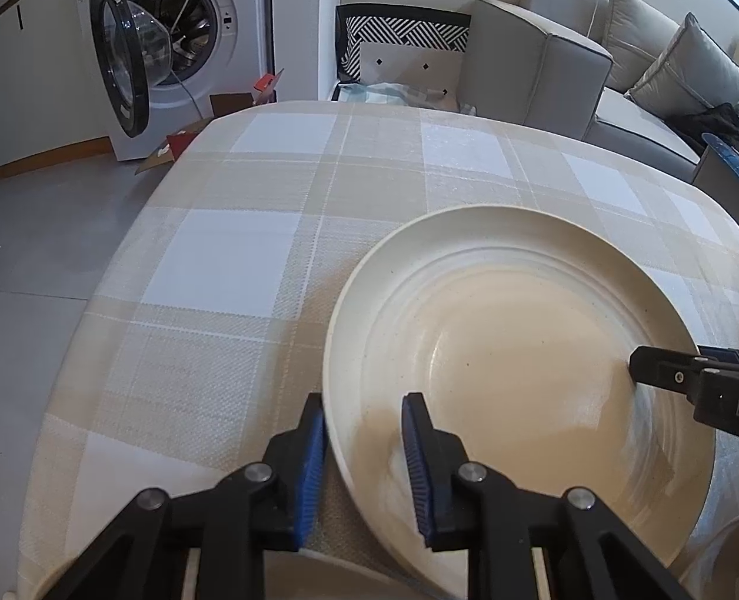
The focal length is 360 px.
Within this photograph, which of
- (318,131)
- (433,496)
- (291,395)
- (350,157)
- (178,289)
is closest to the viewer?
(433,496)

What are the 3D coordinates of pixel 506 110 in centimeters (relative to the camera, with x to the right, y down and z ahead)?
(37.2, -51.9, 83.6)

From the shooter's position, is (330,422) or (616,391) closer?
(330,422)

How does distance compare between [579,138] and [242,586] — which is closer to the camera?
[242,586]

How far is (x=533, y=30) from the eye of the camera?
0.61 meters

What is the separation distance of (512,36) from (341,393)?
3.410 ft

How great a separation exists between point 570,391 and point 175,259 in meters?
0.22

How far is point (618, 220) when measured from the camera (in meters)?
0.24

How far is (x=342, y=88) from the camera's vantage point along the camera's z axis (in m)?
1.20

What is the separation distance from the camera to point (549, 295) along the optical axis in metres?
0.18

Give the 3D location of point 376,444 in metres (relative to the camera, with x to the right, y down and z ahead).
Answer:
(0.003, 0.054, 0.128)

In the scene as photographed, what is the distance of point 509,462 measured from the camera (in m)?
0.13

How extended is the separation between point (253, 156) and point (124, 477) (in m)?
0.23

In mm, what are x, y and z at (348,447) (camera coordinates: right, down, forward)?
(-7, 49, 113)

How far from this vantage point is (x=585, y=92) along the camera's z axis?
632 millimetres

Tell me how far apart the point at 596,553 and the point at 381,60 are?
1603mm

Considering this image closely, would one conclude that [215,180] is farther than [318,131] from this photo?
No

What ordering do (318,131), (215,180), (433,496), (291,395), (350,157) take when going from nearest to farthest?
1. (433,496)
2. (291,395)
3. (215,180)
4. (350,157)
5. (318,131)

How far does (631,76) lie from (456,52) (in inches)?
28.29

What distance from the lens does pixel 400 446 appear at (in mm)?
131

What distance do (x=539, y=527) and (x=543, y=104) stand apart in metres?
0.89

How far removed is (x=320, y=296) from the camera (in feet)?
0.58

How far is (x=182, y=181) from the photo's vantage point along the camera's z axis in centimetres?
23.1
